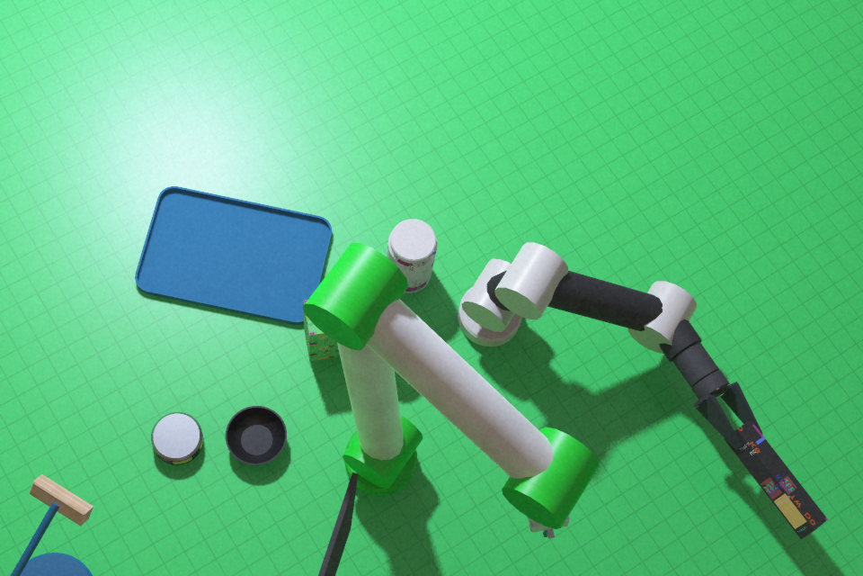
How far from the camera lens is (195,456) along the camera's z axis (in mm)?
2305

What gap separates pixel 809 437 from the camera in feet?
7.931

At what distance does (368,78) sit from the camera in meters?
2.607

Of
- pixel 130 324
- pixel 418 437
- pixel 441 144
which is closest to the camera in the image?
pixel 418 437

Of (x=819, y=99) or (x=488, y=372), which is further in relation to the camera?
(x=819, y=99)

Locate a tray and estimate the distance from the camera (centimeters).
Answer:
(233, 255), 245.0 centimeters

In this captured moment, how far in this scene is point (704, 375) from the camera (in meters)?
2.293

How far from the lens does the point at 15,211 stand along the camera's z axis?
245.0 centimetres

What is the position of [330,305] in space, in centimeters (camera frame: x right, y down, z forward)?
(-12.4, 2.1, 167.3)

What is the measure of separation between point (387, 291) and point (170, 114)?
39.41 inches

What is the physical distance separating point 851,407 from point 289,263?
1.037 meters

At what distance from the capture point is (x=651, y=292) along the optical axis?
92.59 inches

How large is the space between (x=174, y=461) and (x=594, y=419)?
72.5 centimetres

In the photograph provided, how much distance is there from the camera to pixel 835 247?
255.8cm

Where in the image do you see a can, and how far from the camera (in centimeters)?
(177,438), 228.8 centimeters

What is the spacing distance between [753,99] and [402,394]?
91.6 centimetres

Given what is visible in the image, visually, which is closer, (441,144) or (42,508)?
(42,508)

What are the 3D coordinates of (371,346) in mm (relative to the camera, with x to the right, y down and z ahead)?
(-76, 73, 1730)

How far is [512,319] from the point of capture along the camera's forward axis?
2415 millimetres
